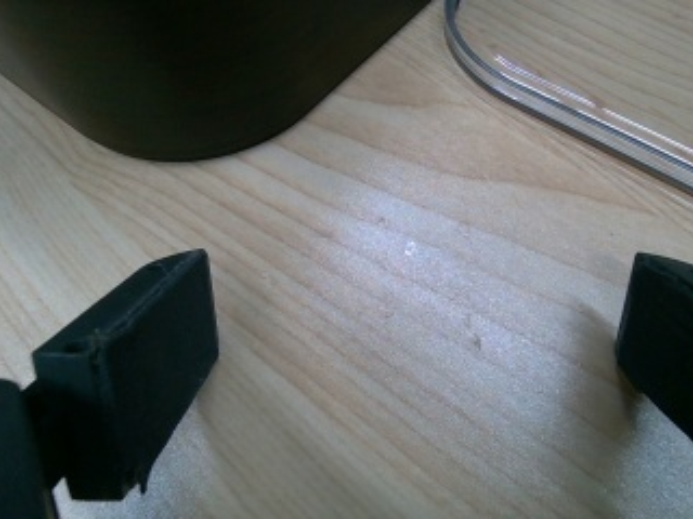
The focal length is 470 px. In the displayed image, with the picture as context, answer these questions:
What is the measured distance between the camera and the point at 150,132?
0.373ft

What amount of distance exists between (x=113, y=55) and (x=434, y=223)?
76mm

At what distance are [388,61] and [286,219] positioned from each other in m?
0.060

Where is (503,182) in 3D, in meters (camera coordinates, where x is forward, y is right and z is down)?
(0.117, 0.040, -0.020)

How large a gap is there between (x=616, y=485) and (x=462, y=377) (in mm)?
35

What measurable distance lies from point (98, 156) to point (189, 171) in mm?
25

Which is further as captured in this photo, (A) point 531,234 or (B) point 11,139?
(B) point 11,139

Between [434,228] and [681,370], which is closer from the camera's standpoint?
[681,370]

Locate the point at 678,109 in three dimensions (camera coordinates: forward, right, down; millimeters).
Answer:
(125, 93, -42)

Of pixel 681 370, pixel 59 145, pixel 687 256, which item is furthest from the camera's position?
pixel 59 145

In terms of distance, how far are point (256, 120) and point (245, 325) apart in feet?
0.167

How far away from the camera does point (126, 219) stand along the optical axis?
0.118 metres

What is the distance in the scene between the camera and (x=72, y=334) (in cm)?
6.5

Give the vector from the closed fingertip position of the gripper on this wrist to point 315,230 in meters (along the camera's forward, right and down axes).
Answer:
(0.002, -0.023, -0.016)

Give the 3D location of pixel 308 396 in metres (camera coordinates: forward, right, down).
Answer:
(0.097, -0.008, 0.028)

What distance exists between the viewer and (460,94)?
5.16 inches

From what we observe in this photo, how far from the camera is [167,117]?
0.109 metres

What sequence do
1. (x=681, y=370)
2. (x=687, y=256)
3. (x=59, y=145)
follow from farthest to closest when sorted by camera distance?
(x=59, y=145) > (x=687, y=256) > (x=681, y=370)

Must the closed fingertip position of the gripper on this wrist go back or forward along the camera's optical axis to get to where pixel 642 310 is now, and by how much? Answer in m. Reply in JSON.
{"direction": "back", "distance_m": 0.033}

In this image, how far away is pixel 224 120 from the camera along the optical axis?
0.113 m

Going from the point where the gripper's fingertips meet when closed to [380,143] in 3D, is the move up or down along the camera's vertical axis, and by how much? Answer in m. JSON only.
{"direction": "up", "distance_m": 0.039}

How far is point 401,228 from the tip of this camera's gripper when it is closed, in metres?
0.016

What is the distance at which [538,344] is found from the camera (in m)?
0.099

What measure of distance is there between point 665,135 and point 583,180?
0.029 meters

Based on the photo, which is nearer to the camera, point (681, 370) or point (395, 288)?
point (681, 370)

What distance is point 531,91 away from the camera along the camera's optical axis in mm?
129

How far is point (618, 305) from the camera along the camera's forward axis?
10.2 cm
